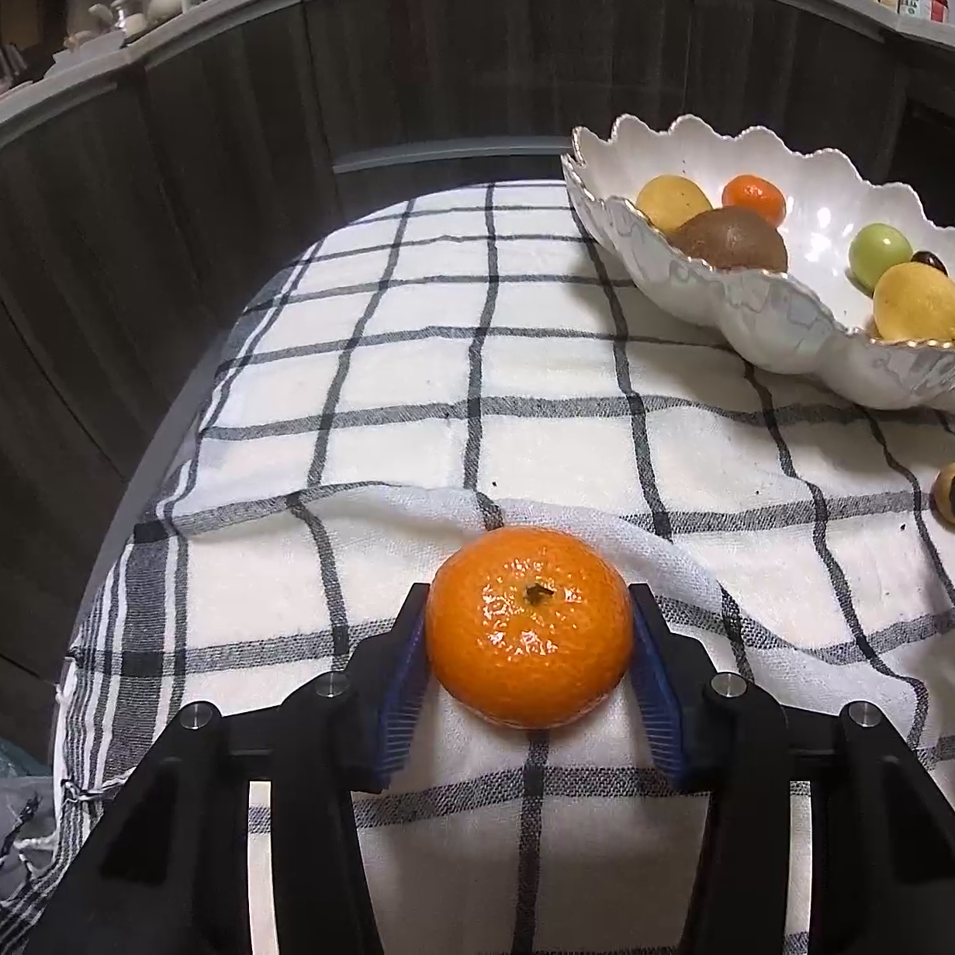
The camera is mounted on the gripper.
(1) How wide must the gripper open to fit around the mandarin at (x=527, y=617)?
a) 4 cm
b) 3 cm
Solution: a)
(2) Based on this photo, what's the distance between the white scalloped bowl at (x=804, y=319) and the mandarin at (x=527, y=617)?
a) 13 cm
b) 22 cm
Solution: a)
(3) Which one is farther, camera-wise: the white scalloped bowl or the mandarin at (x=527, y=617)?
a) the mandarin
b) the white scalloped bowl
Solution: b)
